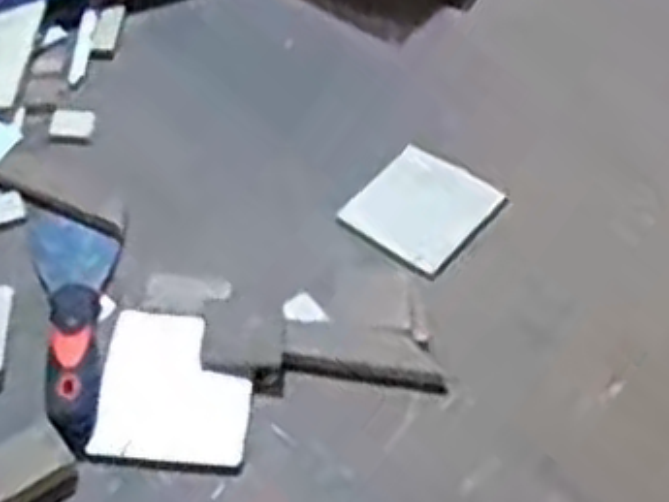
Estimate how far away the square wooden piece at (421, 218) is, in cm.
90.9
